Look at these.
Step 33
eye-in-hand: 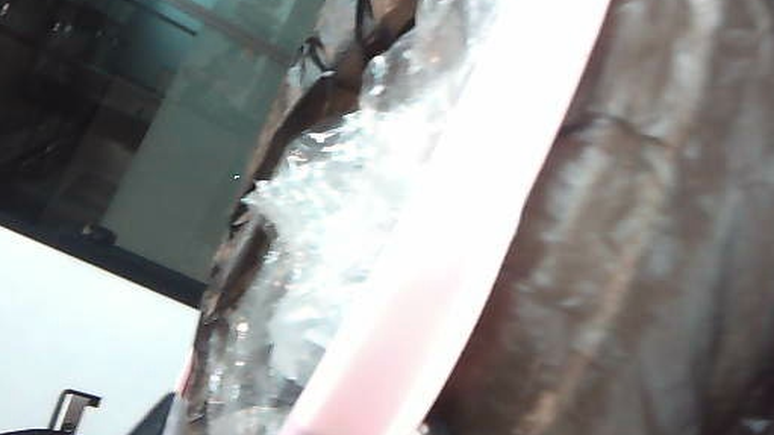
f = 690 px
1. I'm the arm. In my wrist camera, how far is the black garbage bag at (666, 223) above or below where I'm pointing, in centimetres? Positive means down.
-1.7
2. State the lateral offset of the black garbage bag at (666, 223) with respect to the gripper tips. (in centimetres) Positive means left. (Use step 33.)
-5.5
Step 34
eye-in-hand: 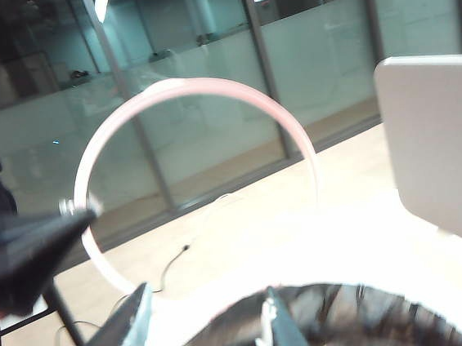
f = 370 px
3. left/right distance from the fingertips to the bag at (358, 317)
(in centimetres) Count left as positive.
-9.3
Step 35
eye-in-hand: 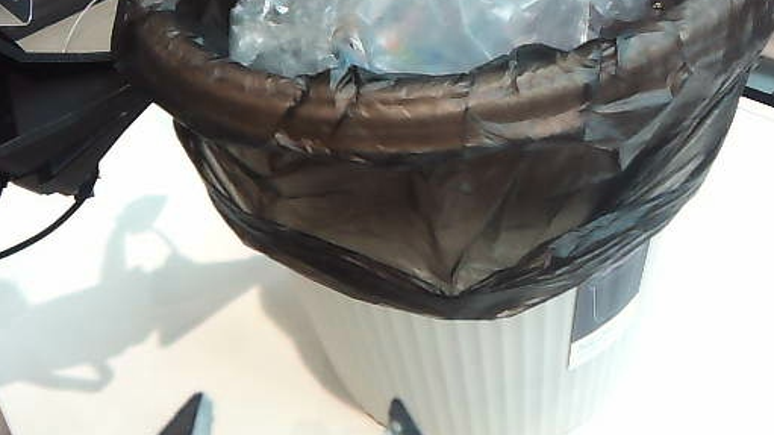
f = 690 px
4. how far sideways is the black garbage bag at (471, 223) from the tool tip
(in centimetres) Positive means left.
-4.2
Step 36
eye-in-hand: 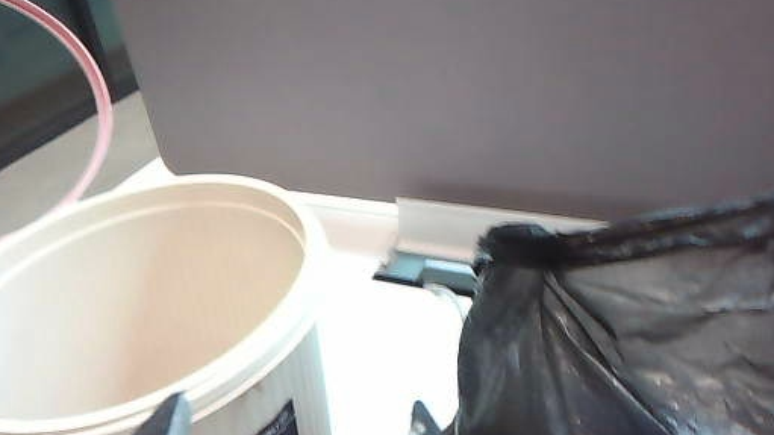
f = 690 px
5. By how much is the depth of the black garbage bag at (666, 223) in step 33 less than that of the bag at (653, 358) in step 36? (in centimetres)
23.0
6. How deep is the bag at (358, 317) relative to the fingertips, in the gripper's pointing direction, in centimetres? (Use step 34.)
10.8
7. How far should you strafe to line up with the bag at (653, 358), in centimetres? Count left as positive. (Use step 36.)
-14.8
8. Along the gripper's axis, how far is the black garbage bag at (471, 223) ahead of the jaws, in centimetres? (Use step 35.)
10.7
